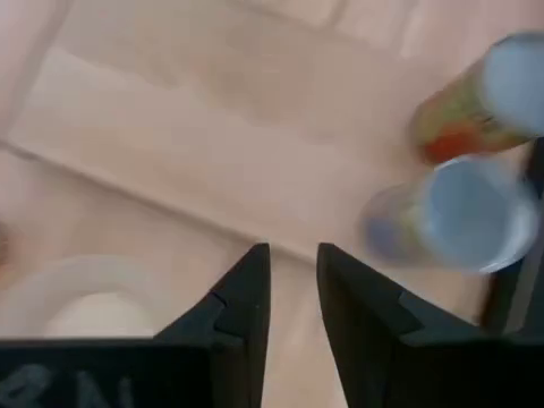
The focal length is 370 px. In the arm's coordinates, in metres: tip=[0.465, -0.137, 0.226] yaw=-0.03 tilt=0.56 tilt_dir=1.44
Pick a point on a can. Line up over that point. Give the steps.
Can: pixel (507, 103)
Where the gripper would land: (260, 271)
Offset right in the picture ≈ 0.143 m
Offset up in the picture ≈ 0.100 m
Picture right, in the arm's axes = (cos(yaw), sin(yaw)) = (cos(-0.03), sin(-0.03)) = (1.000, -0.030)
Picture up, in the arm's axes = (-sin(yaw), cos(yaw)) = (0.030, 1.000)
Move = offset right × picture right + offset up × picture up = 0.143 × (1.000, -0.030) + 0.100 × (0.030, 1.000) = (0.146, 0.096) m
Target = tip + move = (0.465, -0.137) + (0.146, 0.096) = (0.611, -0.041) m
Distance to move = √(0.146² + 0.096²) = 0.175 m
Lined up before the move (within 0.02 m)? 0.175 ≥ 0.02, so no
